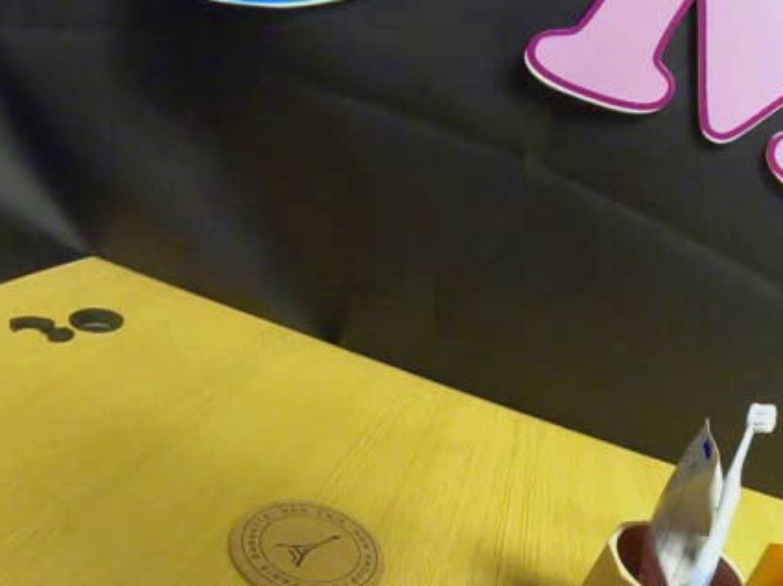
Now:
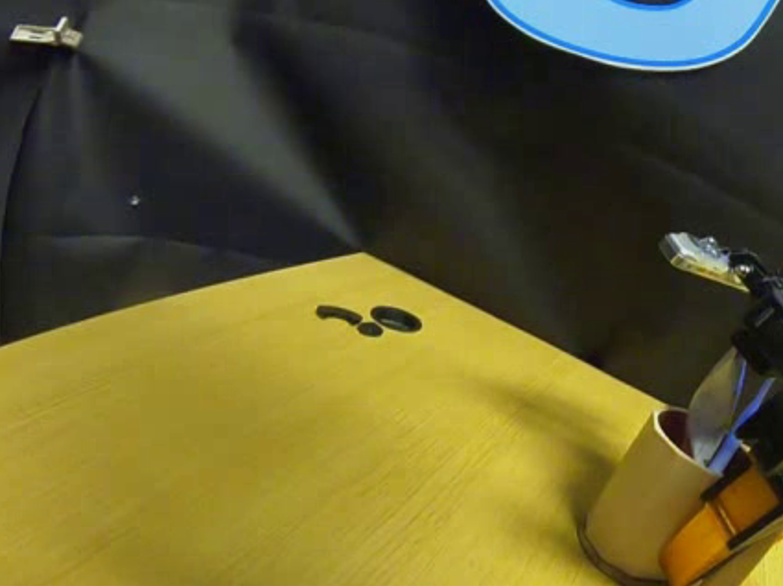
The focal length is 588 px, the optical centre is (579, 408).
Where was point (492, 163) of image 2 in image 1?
[186, 136]
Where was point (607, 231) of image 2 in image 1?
[311, 189]
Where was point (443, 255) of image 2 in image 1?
[161, 245]
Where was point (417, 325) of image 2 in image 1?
[119, 323]
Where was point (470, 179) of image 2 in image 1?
[169, 158]
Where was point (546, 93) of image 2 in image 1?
[227, 52]
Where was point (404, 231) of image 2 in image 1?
[124, 227]
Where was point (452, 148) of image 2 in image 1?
[149, 129]
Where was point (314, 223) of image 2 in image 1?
[43, 235]
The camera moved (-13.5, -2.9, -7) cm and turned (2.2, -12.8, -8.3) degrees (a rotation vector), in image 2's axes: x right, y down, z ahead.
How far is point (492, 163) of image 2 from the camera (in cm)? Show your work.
Same point in image 1: (186, 136)
Lens distortion: too large to triangulate
Depth ≈ 55.5 cm
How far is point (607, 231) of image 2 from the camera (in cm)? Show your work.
Same point in image 1: (311, 189)
Lens distortion: too large to triangulate
Depth ≈ 57.5 cm
